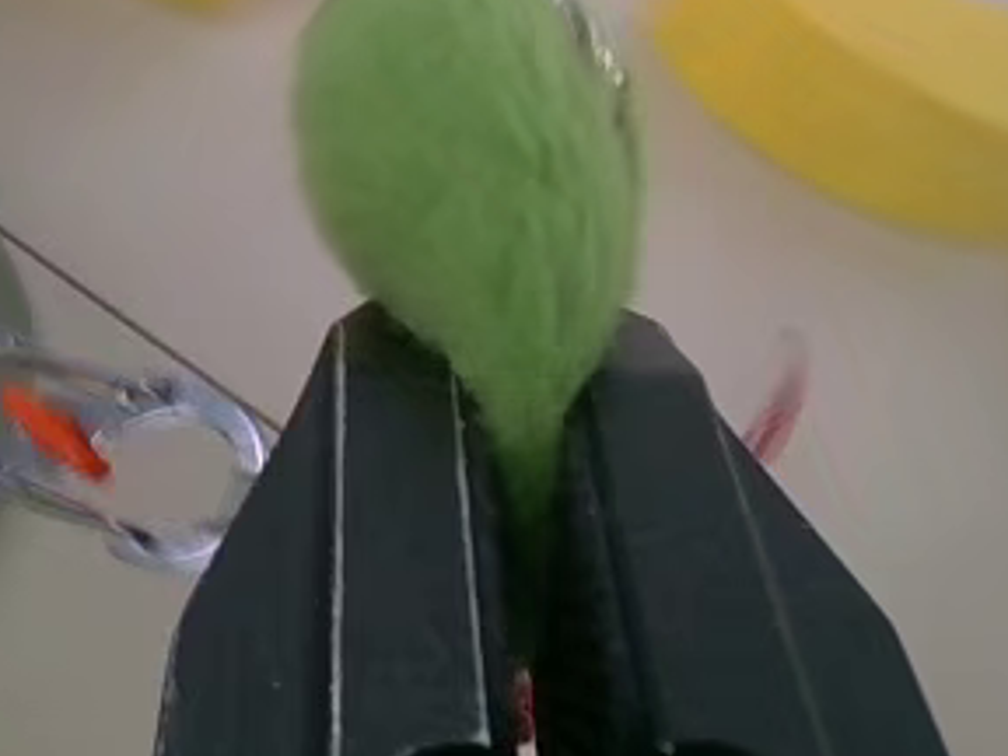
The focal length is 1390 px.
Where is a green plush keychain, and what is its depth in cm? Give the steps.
Pixel: (463, 110)
Edge pixels: (392, 315), (640, 200)
Apparent size = √((640 - 392)² + (315 - 200)²) = 273 px
Physical size ≈ 1.6 cm
Depth = focal length × physical size / apparent size = 1390 × 1.6 / 273 = 8.1 cm
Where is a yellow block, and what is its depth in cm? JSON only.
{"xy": [939, 110], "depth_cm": 39.8}
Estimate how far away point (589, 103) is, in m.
0.078
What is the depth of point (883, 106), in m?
0.402
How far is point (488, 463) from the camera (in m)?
0.071
